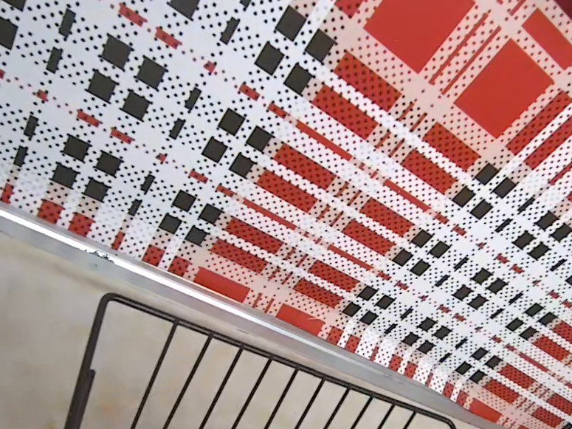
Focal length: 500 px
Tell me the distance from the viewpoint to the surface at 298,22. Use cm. About 44.9 centimetres from the camera.
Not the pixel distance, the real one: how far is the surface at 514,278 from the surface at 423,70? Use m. Approximately 0.308 metres.
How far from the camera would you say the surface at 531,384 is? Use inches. Its depth is about 29.0 inches.
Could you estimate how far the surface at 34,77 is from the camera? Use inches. Roughly 18.4 inches from the viewpoint.
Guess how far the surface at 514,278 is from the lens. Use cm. Somewhere near 62.8 centimetres.
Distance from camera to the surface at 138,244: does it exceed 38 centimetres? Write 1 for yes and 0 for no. 1
